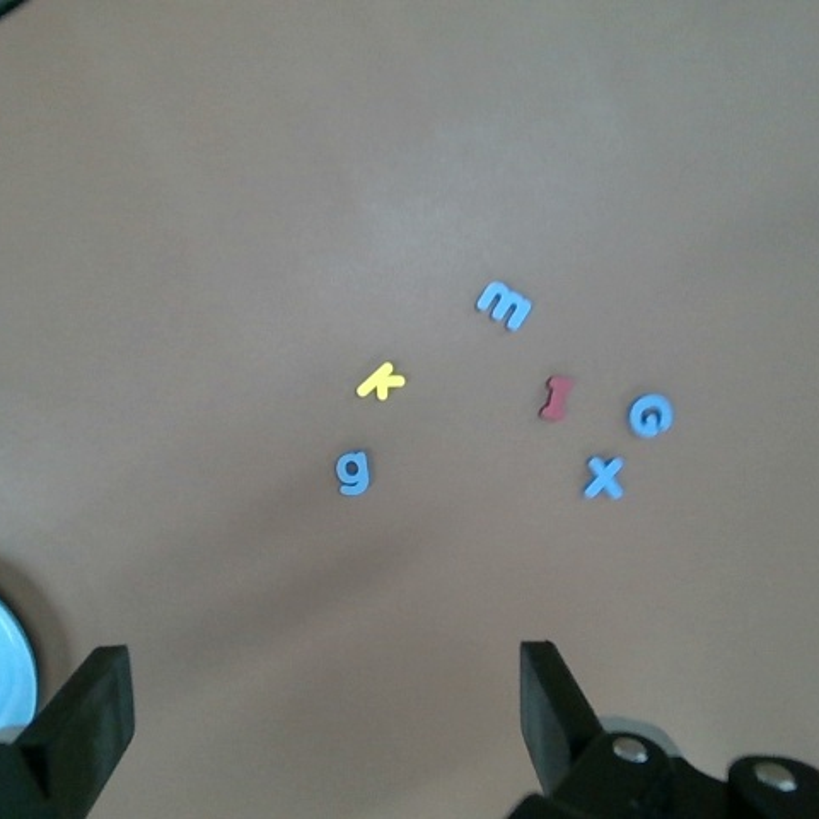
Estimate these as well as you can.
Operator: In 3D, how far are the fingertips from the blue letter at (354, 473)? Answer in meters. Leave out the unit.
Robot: 0.350
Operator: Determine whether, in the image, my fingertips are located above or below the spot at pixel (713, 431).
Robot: below
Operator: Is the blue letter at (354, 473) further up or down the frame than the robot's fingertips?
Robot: up
